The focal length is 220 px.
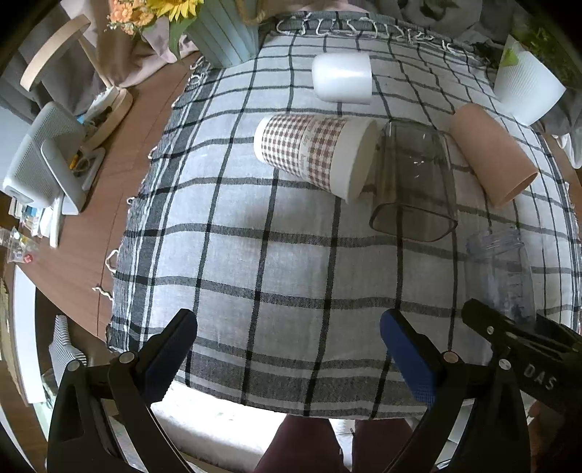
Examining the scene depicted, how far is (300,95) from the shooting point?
0.792 ft

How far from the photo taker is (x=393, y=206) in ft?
0.455

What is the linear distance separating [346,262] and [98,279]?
1.063 feet

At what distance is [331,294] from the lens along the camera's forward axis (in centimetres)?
17.9

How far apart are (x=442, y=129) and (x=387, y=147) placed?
0.477 feet

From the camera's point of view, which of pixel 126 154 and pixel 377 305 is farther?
pixel 126 154

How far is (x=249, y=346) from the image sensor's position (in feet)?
0.582

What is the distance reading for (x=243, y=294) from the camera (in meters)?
0.190

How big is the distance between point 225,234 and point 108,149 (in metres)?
0.361

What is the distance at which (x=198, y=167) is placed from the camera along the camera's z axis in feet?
0.764

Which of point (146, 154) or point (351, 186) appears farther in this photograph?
point (146, 154)

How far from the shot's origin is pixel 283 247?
19.5 centimetres

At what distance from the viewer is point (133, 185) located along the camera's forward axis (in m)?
0.255

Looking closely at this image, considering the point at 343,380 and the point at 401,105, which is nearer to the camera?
the point at 343,380

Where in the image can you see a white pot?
(527, 88)

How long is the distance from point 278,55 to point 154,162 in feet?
0.898

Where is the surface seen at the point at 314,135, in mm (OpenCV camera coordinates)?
(19, -82, 150)

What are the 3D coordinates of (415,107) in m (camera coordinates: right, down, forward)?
(0.168, -0.183, 0.215)

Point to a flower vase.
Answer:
[222,32]
